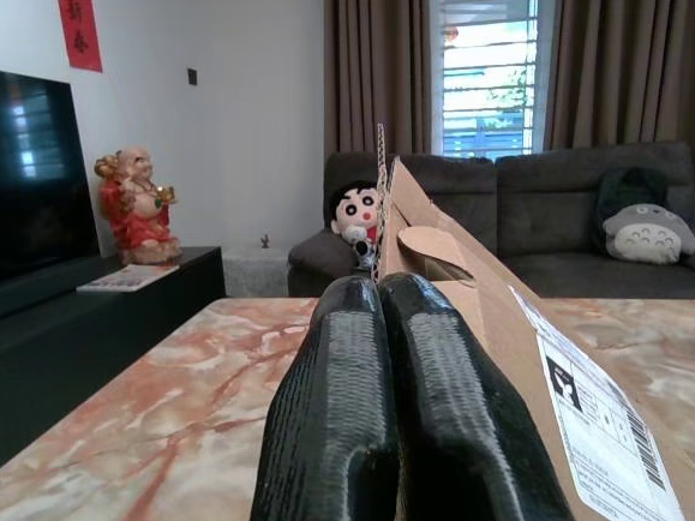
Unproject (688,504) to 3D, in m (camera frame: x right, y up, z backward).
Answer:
(0.142, -0.102, -0.206)

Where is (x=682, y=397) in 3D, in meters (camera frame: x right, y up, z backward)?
(0.309, -0.127, -0.453)

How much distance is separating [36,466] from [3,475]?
0.02 meters

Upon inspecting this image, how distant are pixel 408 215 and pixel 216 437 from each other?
32.5 cm

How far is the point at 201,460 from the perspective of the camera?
1.297 feet

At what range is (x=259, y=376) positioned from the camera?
0.53 metres

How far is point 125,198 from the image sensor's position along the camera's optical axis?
1.71 m

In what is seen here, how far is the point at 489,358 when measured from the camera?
0.07 m

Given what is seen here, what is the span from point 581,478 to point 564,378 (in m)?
0.04

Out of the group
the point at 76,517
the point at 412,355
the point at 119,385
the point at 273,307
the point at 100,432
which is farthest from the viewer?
the point at 273,307

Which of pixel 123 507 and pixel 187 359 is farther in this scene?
pixel 187 359

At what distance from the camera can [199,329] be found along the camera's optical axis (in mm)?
690

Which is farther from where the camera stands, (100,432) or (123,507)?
(100,432)

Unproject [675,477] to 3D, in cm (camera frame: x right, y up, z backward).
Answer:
(14.3, -9.4, -21.4)

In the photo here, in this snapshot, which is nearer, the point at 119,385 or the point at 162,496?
the point at 162,496

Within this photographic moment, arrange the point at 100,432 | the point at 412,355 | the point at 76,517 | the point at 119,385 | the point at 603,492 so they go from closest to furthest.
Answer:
the point at 412,355 → the point at 603,492 → the point at 76,517 → the point at 100,432 → the point at 119,385

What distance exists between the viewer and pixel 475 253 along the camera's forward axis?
20.0cm

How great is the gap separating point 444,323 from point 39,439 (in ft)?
1.61

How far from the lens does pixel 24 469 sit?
1.301ft

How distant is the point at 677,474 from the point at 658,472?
0.093 feet

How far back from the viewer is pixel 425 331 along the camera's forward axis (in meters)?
0.07

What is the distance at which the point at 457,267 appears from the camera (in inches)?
6.90

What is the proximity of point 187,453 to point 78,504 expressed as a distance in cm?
8.4
